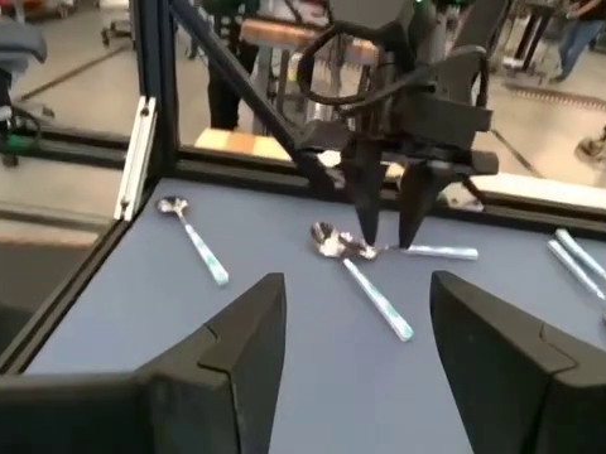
- depth reading for the spoon at pixel (360,273): 44.5 centimetres
- viewer distance to point (480,373): 7.8 centimetres
- direct distance point (413,27)–the spoon at pixel (360,273): 24.9 centimetres
- true distance point (600,331) to point (481,238): 16.7 centimetres
- camera range to point (381,276): 44.7 centimetres
- point (481,238) depth value: 53.6 centimetres
- point (480,373) / point (429,215) distance: 51.0 centimetres
